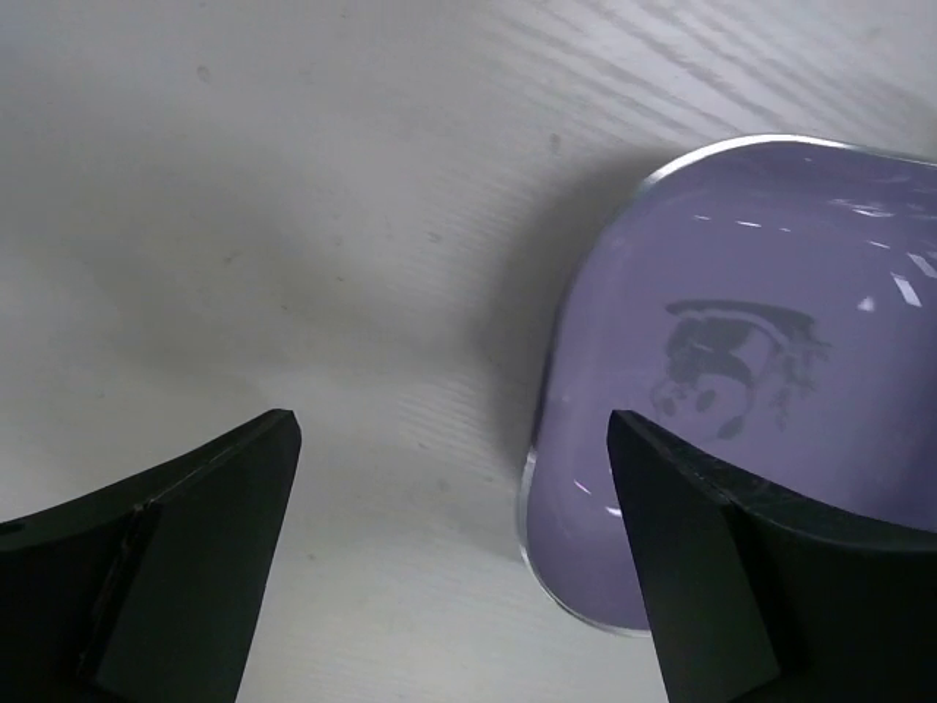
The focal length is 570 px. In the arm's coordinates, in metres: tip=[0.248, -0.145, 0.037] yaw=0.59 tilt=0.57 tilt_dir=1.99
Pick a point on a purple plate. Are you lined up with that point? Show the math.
Purple plate: pixel (747, 308)
Spot straight below the gripper: (443, 382)
Offset right in the picture ≈ 0.095 m
Offset up in the picture ≈ 0.021 m
Picture right, in the arm's axes = (cos(yaw), sin(yaw)) = (cos(0.59), sin(0.59)) = (0.831, 0.556)
Picture up, in the arm's axes = (-sin(yaw), cos(yaw)) = (-0.556, 0.831)
Move = offset right · picture right + offset up · picture up = 0.095 · (0.831, 0.556) + 0.021 · (-0.556, 0.831) = (0.067, 0.070) m
New position = tip + move = (0.248, -0.145) + (0.067, 0.070) = (0.315, -0.075) m
Distance to move = √(0.067² + 0.070²) = 0.097 m
Lined up (within 0.02 m)? 0.097 ≥ 0.02, so no
